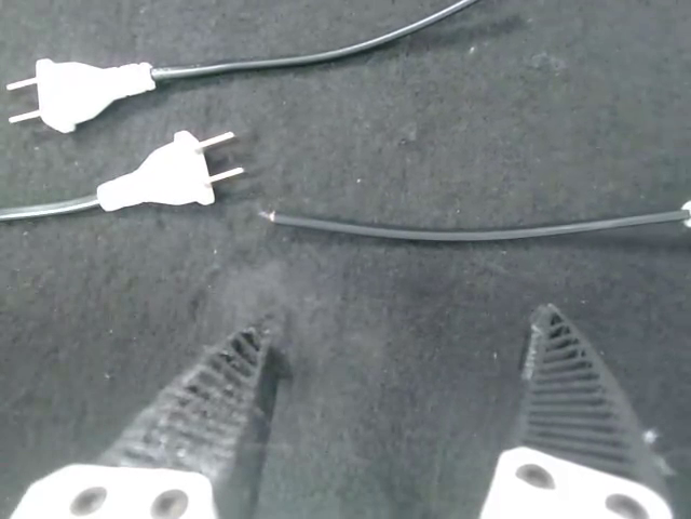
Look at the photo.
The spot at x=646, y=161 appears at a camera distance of 16 cm.
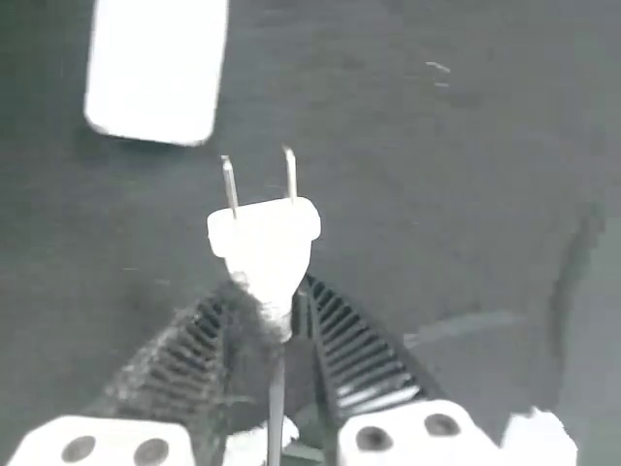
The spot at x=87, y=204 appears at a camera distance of 14 cm.
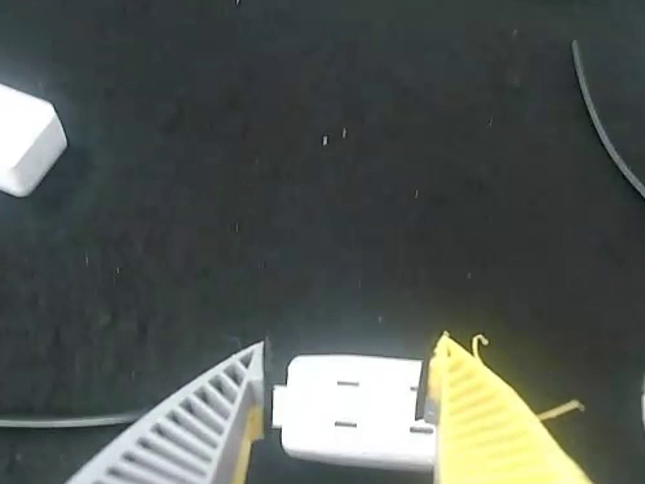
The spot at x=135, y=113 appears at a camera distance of 23 cm.
